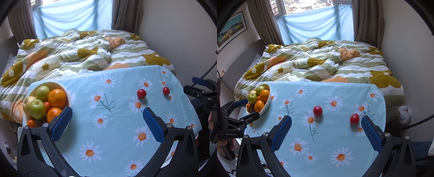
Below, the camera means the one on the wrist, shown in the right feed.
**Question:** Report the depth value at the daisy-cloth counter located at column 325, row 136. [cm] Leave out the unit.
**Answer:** 22.9

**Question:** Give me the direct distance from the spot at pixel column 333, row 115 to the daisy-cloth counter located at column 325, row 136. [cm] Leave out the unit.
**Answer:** 7.4

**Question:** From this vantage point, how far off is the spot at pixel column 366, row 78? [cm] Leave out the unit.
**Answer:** 49.4

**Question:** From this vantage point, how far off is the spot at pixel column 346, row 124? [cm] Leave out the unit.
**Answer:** 24.1

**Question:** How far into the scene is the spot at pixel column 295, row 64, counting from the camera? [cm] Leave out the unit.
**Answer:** 73.7

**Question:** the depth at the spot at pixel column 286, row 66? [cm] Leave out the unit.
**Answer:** 73.5

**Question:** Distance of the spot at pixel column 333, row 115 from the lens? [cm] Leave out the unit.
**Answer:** 26.6

